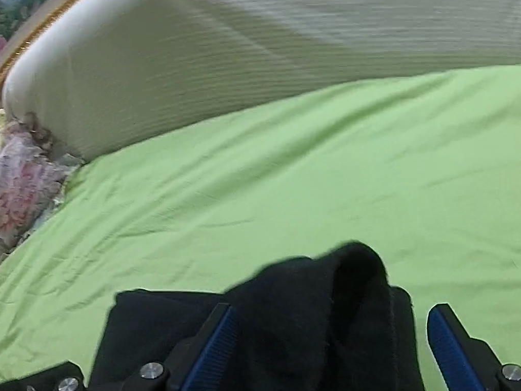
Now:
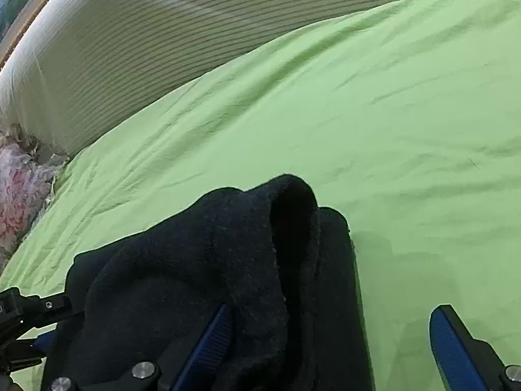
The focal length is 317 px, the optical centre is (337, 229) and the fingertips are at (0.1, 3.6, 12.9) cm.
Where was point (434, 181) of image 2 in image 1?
[484, 276]
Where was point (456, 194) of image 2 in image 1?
[502, 289]
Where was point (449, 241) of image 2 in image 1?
[498, 327]
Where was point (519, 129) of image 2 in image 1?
out of view
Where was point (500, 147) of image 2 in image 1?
out of view
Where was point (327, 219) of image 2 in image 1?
[398, 297]
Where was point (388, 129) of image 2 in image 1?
[443, 218]
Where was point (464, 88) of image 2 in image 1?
[504, 185]
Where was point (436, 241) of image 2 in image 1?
[488, 326]
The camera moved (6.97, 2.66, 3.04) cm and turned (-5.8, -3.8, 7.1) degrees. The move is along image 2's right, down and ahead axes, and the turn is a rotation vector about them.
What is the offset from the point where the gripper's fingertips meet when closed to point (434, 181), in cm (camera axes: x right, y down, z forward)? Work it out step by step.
Same point in image 1: (484, 276)
Lens distortion: too large to triangulate
Depth: about 18.5 cm
Right of the camera: about 5.9 cm
Down from the camera: about -2.9 cm
From the fingertips = (right, down, depth) - fingertips = (5.9, -2.9, 18.5) - (0.1, 3.6, 12.9) = (5.8, -6.5, 5.6) cm
Is that point where the fingertips would close? no
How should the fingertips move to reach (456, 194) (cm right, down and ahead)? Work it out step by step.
Same point in image 1: (502, 289)
Lens distortion: too large to triangulate
Depth: about 17.3 cm
Right of the camera: about 6.9 cm
Down from the camera: about -2.0 cm
From the fingertips = (right, down, depth) - fingertips = (6.9, -2.0, 17.3) - (0.1, 3.6, 12.9) = (6.8, -5.6, 4.4) cm
Is that point where the fingertips would close? no
